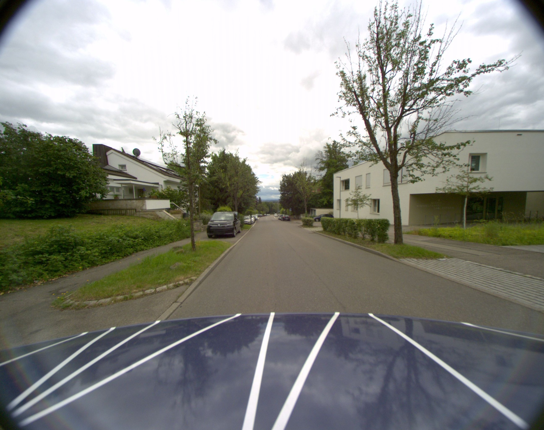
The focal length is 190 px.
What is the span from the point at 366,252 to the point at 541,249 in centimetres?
693

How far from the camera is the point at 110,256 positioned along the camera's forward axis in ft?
23.7

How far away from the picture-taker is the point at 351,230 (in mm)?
10704

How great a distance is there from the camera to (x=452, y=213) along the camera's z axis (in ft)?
60.7

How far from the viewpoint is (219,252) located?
25.7ft

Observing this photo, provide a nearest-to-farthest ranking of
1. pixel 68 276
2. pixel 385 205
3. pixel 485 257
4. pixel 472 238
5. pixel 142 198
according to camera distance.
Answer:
1. pixel 68 276
2. pixel 485 257
3. pixel 472 238
4. pixel 142 198
5. pixel 385 205

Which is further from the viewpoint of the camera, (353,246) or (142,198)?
(142,198)

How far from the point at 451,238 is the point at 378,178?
49.9ft

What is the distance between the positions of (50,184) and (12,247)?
7.84 meters

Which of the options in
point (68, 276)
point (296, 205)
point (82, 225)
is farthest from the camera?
point (296, 205)

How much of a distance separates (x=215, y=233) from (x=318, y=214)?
107 feet

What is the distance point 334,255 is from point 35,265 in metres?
9.31

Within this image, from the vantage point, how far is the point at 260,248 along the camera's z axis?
9414 mm

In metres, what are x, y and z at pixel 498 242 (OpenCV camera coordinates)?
(9.75, 1.09, 8.26)

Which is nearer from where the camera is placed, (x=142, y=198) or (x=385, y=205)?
(x=142, y=198)

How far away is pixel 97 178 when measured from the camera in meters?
12.4

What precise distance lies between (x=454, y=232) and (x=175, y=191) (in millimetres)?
23882

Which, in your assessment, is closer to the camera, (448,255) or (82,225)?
(448,255)

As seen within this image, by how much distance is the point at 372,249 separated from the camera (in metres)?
8.27

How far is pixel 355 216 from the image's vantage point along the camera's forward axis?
29279 mm

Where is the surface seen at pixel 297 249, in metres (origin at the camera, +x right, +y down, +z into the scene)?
(1.14, 1.52, 9.09)

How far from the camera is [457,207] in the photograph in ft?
60.5

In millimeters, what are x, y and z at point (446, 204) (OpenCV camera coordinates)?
(16636, -1243, 18376)
